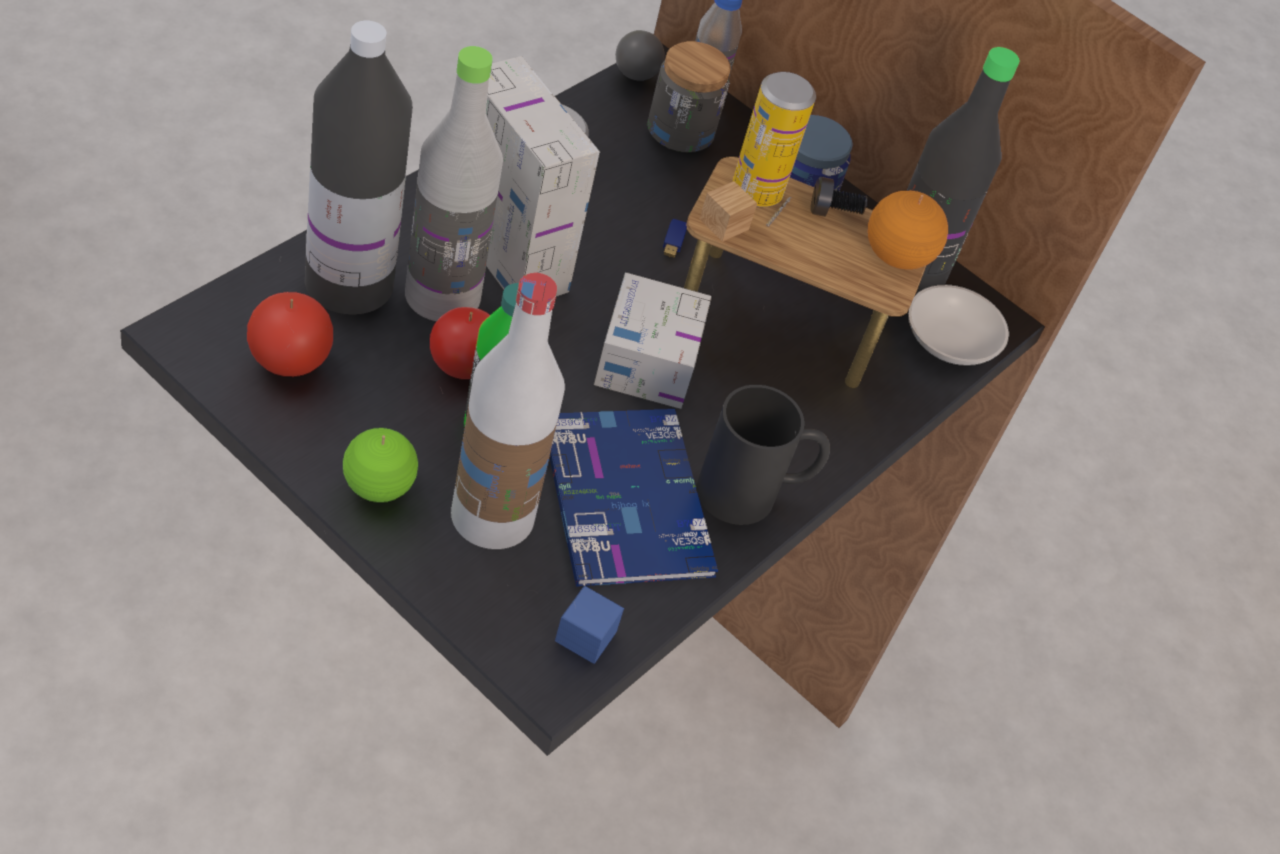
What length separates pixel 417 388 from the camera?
5.403ft

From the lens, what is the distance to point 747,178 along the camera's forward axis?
1688 mm

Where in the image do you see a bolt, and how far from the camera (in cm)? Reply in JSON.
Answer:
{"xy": [834, 199], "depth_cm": 170.5}

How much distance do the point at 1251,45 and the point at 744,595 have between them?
6.925ft

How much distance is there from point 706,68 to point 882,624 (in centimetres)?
83.7

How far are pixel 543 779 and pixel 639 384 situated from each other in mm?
890

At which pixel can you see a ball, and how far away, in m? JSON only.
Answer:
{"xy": [639, 55], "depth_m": 1.957}

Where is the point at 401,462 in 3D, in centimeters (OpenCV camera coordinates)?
(-21.0, 3.1, 151.9)

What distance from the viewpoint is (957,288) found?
183.3 centimetres

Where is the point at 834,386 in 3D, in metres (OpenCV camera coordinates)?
(0.197, -0.041, 1.748)

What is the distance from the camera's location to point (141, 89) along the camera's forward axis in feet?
10.190

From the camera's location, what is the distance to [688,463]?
163.6 cm

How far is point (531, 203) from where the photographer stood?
5.365 ft

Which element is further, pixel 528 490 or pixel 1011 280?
pixel 1011 280

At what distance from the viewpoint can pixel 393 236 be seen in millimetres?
1641

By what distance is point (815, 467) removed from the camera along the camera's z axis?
1.609 metres

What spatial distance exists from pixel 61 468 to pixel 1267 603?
6.292ft

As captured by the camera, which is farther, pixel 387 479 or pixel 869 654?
pixel 869 654

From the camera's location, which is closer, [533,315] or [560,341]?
[533,315]
